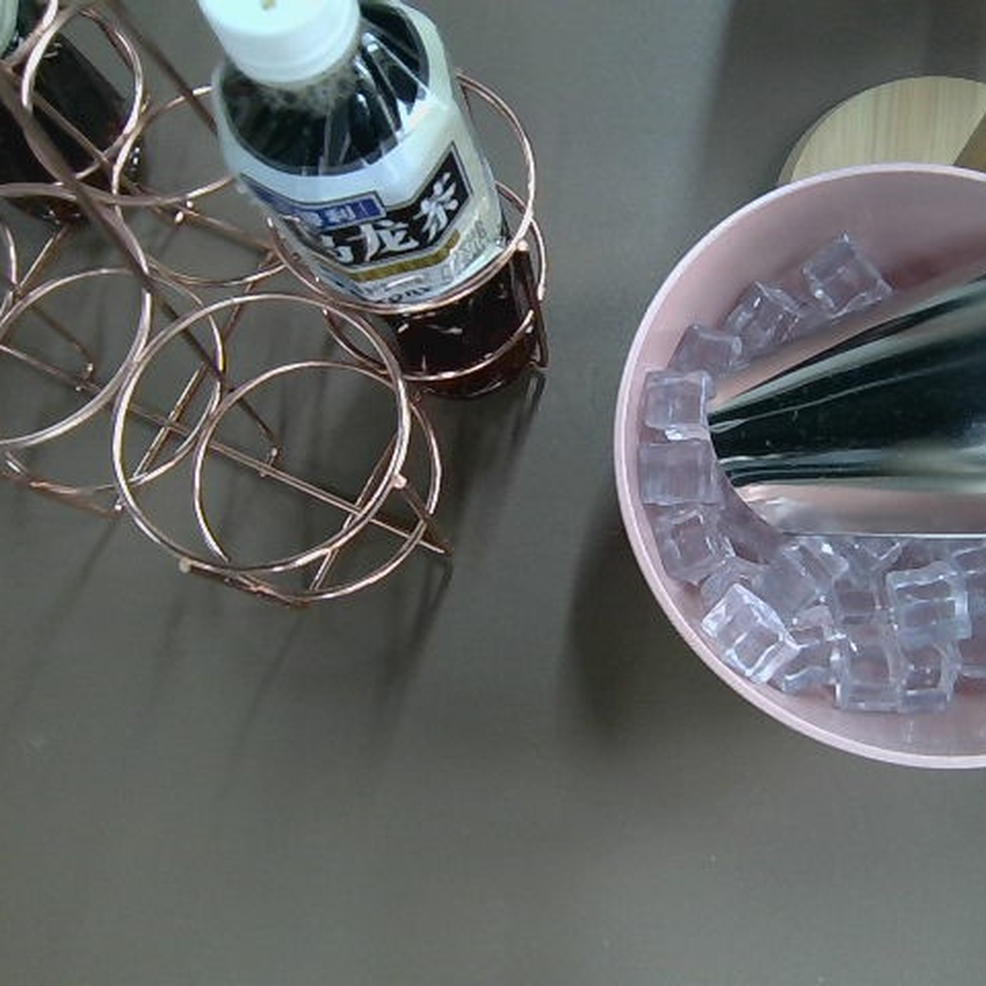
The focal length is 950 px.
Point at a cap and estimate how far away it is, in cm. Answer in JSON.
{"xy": [282, 42], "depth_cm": 19.8}
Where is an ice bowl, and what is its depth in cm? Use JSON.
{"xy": [921, 220], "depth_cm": 34.3}
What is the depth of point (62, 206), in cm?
40.2
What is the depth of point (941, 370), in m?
0.300
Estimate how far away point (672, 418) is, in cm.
32.7
